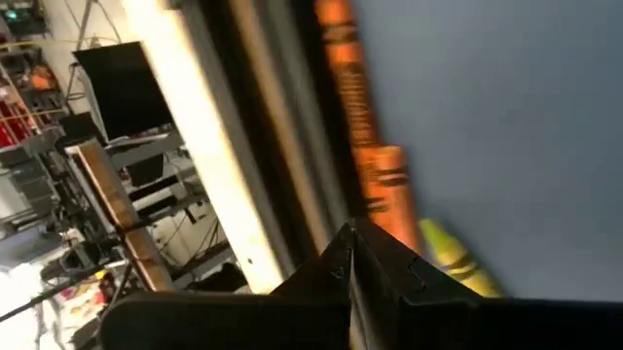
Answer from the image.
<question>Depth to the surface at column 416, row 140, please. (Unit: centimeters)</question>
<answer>10.4 centimeters</answer>
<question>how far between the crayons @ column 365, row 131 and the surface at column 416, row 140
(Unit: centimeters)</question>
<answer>1.7 centimeters</answer>
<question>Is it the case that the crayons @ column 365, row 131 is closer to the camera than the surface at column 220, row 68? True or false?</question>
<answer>True</answer>
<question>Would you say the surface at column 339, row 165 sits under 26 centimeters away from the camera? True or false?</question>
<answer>True</answer>
